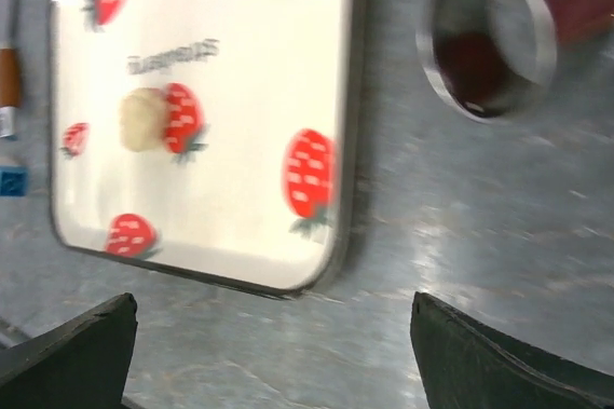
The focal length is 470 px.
The width of the dough at x=142, y=106 is 3.4 centimetres.
The distance separating the white strawberry-print rectangular tray at x=219, y=208 and the dough at x=142, y=106 is roughly 9.7 centimetres.
Relative to the camera, the white strawberry-print rectangular tray at x=219, y=208 sits at a depth of 32.9 centimetres.
